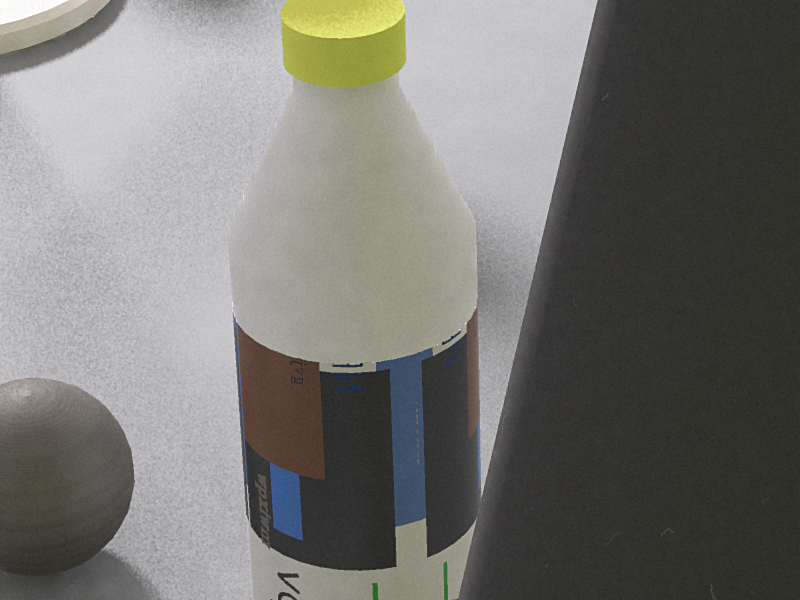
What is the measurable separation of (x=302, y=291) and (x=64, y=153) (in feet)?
1.238

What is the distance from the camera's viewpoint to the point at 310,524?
0.751 m

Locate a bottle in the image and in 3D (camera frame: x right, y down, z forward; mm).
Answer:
(355, 328), at (-11, 7, 718)

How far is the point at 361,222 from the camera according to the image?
71.1 centimetres

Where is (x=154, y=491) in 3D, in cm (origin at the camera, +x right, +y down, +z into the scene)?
(-7.4, 5.8, 88.8)

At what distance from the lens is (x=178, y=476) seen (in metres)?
0.894

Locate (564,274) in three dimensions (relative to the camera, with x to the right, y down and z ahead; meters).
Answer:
(0.020, -0.003, 0.358)

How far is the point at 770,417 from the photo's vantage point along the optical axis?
347 millimetres

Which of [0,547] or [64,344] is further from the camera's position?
[64,344]

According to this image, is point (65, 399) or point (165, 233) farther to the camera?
point (165, 233)

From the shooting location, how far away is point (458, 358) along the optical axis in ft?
2.422

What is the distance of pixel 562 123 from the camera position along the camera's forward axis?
1.084 m

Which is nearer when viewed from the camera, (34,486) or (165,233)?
(34,486)

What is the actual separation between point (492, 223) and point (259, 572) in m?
0.274

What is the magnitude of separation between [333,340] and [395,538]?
2.44 inches

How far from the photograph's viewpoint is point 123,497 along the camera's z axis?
0.837 metres

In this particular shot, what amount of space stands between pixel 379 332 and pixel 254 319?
3.3 centimetres

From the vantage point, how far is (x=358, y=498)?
0.743 metres
